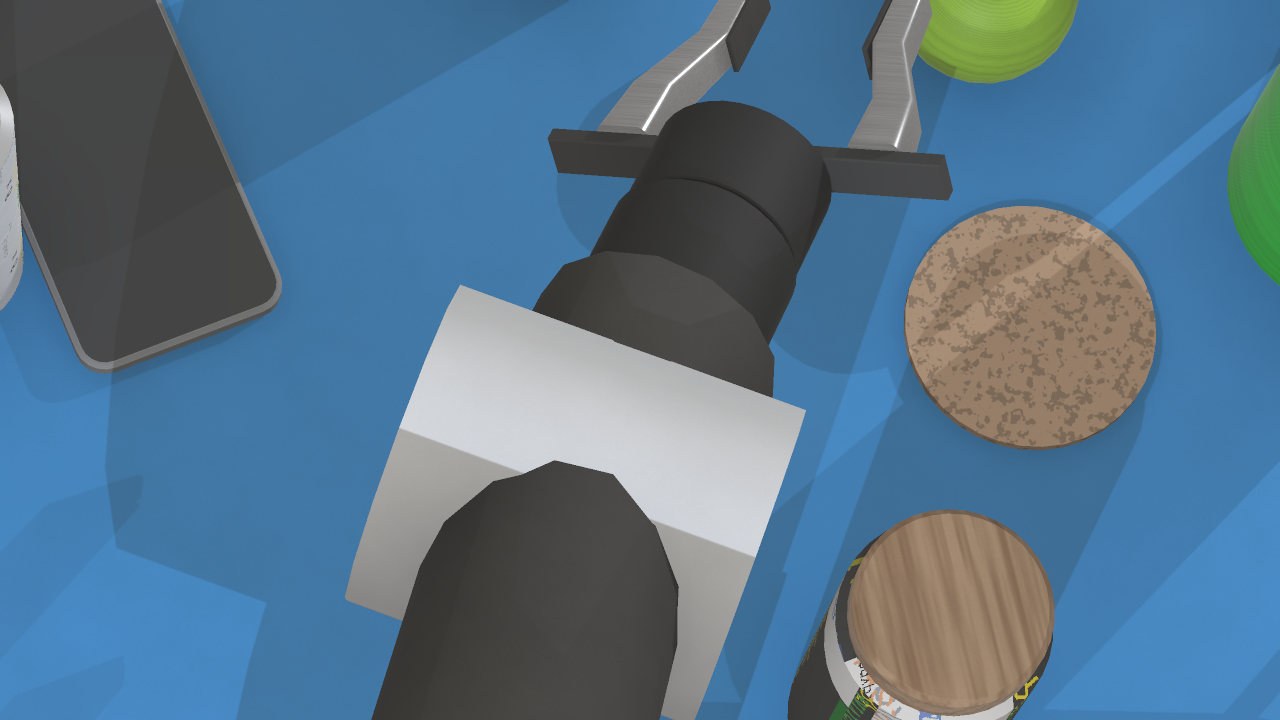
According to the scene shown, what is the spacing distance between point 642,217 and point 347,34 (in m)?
0.243

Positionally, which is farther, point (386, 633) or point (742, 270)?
point (386, 633)

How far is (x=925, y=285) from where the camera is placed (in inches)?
66.86

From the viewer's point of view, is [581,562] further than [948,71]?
No

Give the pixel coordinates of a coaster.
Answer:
[1029,328]

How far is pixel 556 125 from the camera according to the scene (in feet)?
5.604

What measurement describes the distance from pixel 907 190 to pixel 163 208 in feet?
0.925

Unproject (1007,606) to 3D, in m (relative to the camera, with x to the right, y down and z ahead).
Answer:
(0.113, 0.076, 1.517)

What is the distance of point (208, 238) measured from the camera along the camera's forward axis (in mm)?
1675

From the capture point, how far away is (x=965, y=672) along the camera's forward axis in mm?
1509

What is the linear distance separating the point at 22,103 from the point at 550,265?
188 mm

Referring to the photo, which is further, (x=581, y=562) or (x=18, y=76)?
(x=18, y=76)

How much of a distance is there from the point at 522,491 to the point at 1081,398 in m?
0.345

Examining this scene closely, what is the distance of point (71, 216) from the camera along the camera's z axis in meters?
1.672

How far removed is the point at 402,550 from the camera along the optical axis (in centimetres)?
141.8

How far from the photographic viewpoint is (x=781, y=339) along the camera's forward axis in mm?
1692

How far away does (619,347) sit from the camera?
57.00 inches

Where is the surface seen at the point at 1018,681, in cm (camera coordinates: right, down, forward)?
(11.6, 9.8, 151.0)
